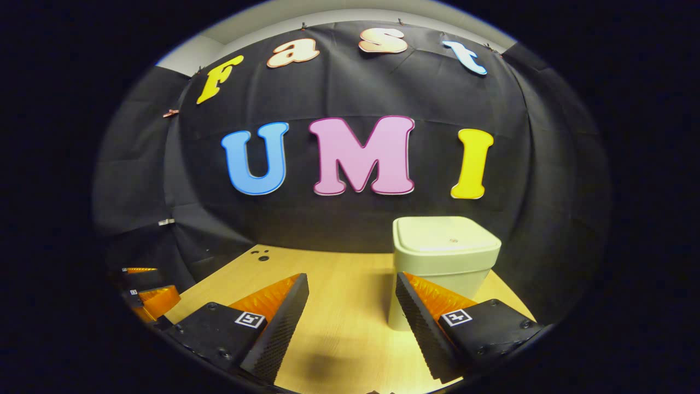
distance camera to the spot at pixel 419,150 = 535 millimetres
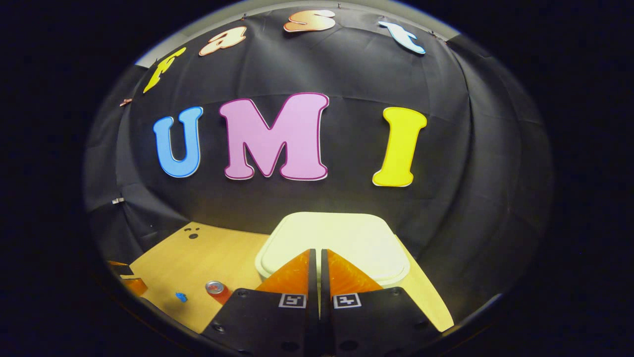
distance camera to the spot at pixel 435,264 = 518 millimetres
